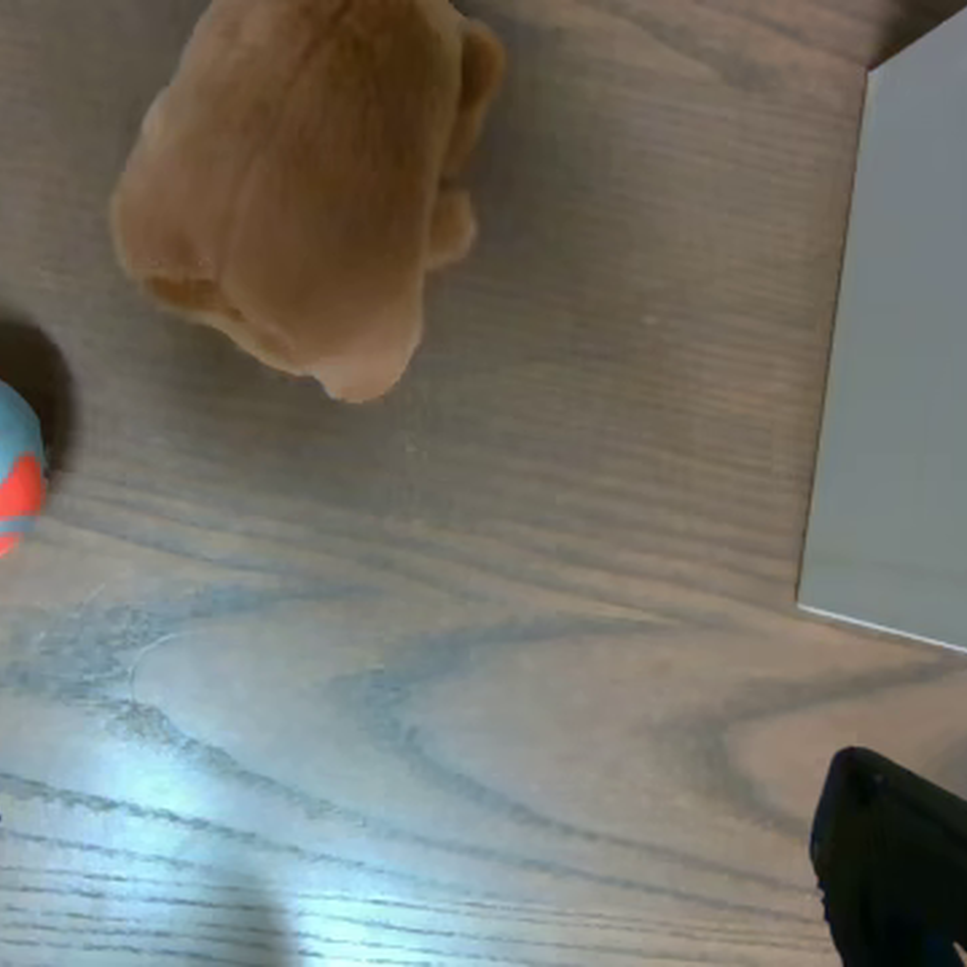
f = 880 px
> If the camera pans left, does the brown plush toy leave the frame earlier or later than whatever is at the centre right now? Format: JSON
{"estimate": "later"}
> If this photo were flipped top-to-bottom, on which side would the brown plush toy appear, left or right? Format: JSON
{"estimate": "left"}
